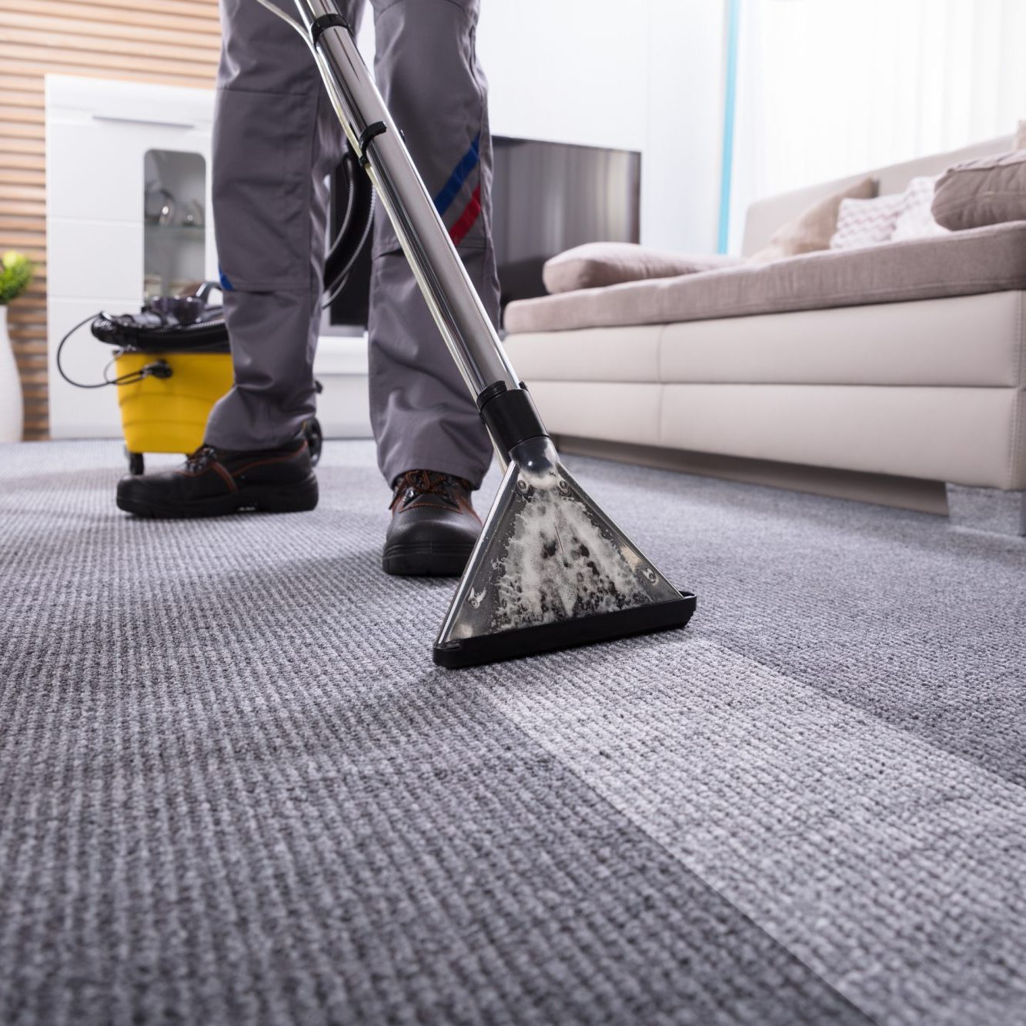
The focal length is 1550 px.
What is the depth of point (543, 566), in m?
1.688
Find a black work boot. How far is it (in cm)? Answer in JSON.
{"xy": [225, 483], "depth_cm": 233.6}
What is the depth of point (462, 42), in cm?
205.7
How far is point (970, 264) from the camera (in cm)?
234.6
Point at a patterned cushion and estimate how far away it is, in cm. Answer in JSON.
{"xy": [866, 222], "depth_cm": 337.6}
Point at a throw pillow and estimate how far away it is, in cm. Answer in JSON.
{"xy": [619, 265], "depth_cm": 341.9}
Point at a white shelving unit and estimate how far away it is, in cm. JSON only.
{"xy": [129, 241], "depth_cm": 413.4}
